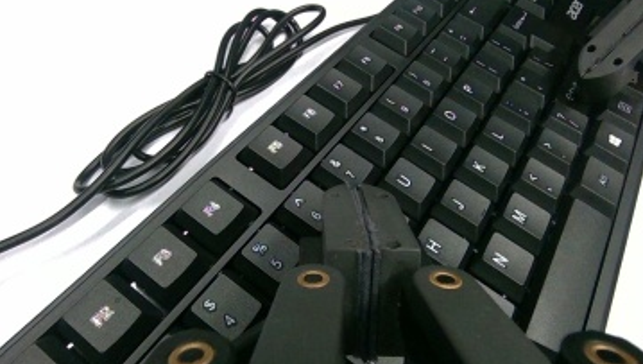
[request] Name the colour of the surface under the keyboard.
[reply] White
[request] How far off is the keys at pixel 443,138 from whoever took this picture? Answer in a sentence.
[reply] The keys at pixel 443,138 have a depth from the camera of 14.1 centimetres.
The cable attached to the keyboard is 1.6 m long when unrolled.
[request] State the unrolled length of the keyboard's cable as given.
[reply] 1.6 m
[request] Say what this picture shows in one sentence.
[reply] The picture shows a close-up of a black keyboard and its coiled cable on a white surface, with a dark gripper in front of it.
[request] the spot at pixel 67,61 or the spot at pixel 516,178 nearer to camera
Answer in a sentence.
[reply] Of the spot at pixel 67,61 and the spot at pixel 516,178, the lower depth value goes to the spot at pixel 516,178.
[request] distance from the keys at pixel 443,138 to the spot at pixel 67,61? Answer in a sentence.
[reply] The keys at pixel 443,138 and the spot at pixel 67,61 sit about 15.9 centimetres from each other.
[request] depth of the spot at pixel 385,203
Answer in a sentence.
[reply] From the viewpoint of this photo, the spot at pixel 385,203 is 9.3 centimetres away.
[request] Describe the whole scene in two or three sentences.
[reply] A black computer keyboard lies at an angle on a white surface, with a bundled black cable beside it. Dark gripper parts with brass-coloured rings reach in from the bottom edge over the keys, and another dark part is visible at the upper right.
